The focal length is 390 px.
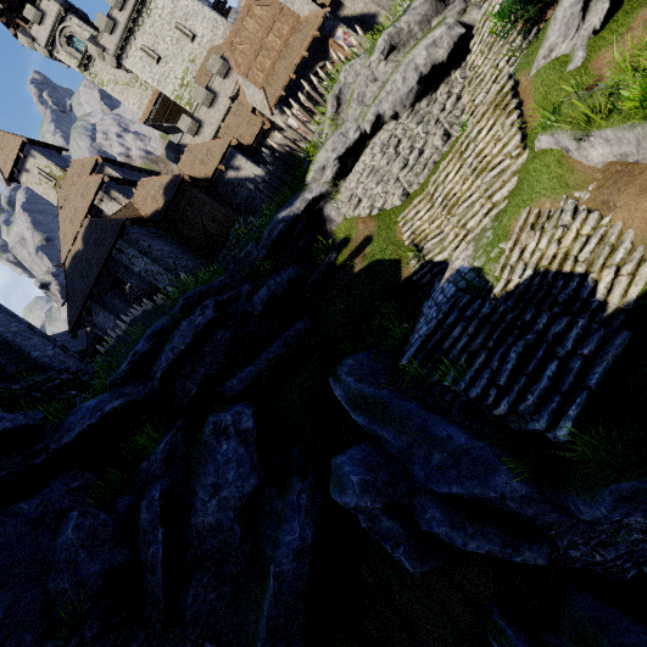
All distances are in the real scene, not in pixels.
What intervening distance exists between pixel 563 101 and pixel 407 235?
629cm

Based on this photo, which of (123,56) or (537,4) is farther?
(123,56)

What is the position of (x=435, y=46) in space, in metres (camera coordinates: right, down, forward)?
(4.19, -10.21, 14.16)

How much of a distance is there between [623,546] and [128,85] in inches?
2309

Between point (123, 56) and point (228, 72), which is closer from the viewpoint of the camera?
point (228, 72)

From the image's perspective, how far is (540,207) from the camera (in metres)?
8.35

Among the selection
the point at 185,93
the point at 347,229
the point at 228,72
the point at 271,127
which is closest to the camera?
the point at 347,229

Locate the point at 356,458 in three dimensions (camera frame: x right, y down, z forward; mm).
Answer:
(696, 2758, 7902)

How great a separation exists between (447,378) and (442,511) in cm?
248

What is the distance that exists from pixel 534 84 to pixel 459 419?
8.46m

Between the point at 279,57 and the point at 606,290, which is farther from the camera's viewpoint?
the point at 279,57

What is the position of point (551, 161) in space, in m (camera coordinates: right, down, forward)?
(5.01, -3.54, 8.22)

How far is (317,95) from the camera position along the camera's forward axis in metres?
18.2

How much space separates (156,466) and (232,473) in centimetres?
220

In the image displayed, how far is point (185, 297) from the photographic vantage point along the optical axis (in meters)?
13.5

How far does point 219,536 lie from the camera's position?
969cm

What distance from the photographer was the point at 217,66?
37.0 m

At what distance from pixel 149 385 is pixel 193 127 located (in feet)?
114

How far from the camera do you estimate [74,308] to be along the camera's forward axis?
71.9ft

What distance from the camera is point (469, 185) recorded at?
1132 cm

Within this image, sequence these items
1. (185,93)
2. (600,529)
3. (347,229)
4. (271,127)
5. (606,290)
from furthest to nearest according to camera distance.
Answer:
(185,93), (271,127), (347,229), (606,290), (600,529)

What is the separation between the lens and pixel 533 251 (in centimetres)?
819

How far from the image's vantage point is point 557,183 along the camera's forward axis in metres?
8.09
